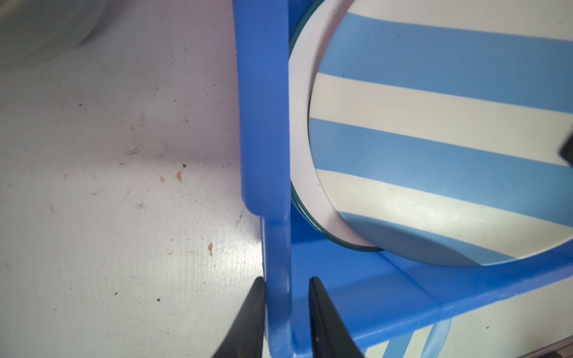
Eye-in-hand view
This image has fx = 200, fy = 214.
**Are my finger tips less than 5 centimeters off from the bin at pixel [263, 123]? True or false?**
false

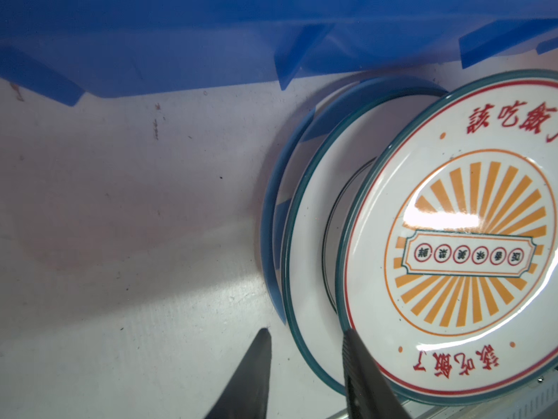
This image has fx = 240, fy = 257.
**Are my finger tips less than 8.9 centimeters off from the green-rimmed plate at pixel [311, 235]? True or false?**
true

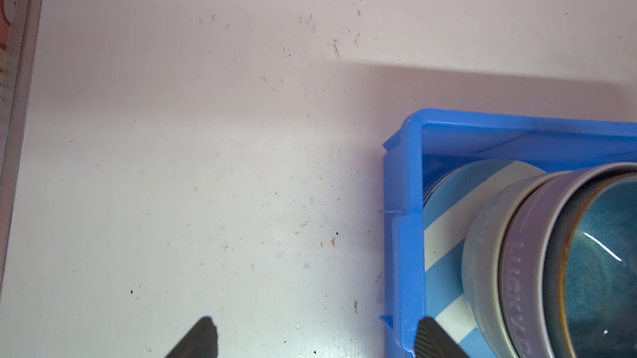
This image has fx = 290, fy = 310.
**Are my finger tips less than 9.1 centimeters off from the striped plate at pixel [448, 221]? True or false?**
false

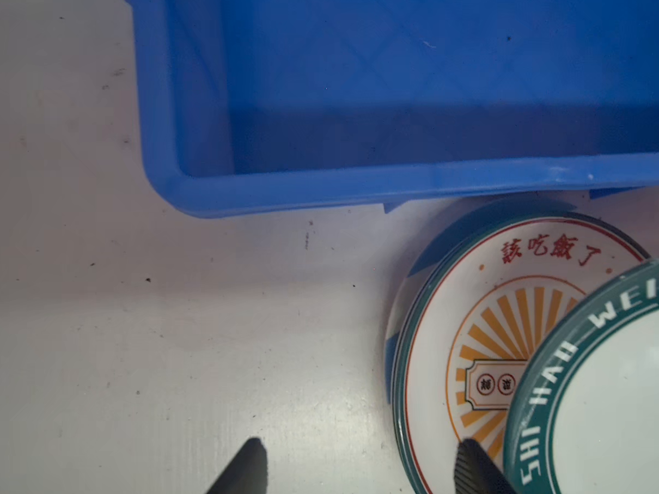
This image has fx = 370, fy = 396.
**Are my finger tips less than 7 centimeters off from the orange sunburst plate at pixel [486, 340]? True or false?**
false

